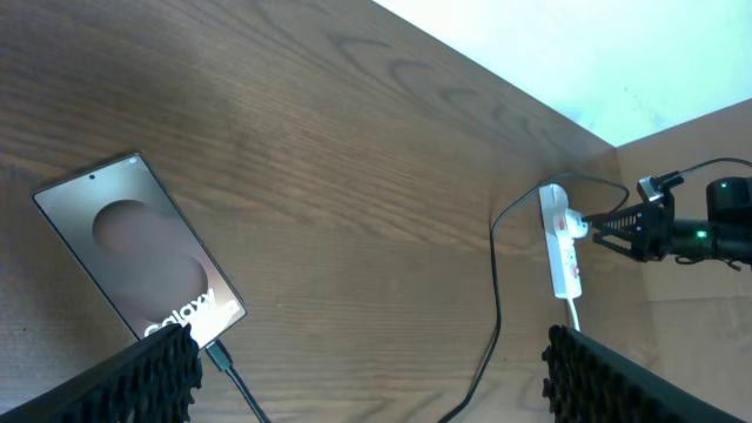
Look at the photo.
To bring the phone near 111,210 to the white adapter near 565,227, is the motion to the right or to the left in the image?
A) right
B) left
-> A
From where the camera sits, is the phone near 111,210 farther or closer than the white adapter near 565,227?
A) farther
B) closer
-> B
